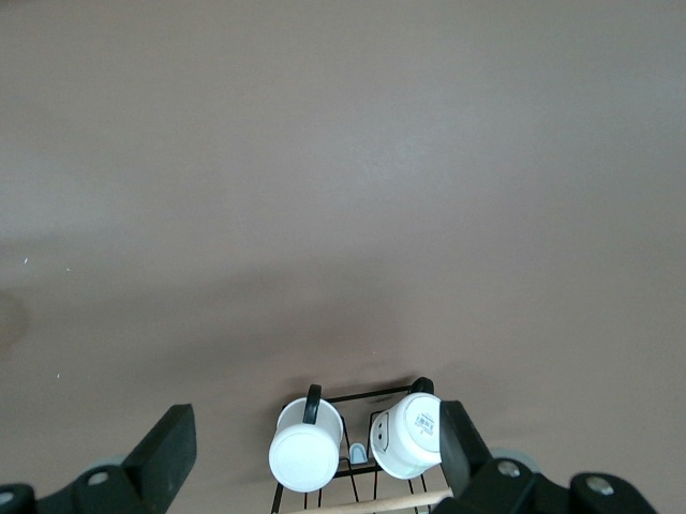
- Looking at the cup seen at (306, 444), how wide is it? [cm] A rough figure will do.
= 8
